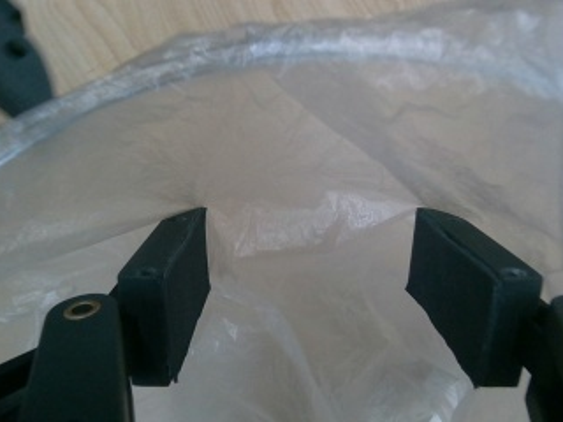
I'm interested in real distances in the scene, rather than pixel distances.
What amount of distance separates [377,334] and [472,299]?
0.429 feet

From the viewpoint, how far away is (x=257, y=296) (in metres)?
0.207

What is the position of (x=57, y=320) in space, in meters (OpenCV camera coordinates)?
(-0.037, 0.018, 0.062)

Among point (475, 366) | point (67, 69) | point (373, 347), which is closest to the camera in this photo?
point (475, 366)

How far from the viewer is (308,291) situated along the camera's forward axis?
20.4cm

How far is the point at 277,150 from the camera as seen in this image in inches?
8.09

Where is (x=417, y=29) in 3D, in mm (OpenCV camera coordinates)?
(76, -102, 213)

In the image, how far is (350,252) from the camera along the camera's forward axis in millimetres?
201

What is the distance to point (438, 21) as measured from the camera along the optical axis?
0.717ft

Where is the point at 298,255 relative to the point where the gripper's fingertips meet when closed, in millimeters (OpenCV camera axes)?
(1, 17, 90)

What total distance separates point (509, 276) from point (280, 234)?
0.141 m

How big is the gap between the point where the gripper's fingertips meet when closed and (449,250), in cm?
4.0

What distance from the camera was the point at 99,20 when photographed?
0.826 feet

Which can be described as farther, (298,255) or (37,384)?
(298,255)

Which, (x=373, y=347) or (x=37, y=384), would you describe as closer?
(x=37, y=384)

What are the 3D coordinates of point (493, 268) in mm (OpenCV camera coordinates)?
(39, 11, 71)

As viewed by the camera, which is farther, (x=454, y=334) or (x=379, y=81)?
(x=379, y=81)

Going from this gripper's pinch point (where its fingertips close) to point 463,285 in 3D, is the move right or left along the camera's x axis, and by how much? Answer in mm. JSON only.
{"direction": "right", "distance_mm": 29}

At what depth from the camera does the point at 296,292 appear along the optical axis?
205mm

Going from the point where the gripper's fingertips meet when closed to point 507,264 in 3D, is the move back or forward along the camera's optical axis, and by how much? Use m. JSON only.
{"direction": "back", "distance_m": 0.040}

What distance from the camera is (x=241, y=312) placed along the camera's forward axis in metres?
0.204

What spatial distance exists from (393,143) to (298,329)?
4.40 inches

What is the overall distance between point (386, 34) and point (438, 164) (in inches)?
3.08

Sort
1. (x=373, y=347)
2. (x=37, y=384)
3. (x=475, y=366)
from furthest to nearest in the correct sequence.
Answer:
(x=373, y=347) → (x=475, y=366) → (x=37, y=384)

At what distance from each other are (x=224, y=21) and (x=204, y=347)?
0.194m

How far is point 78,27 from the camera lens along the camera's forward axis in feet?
0.829
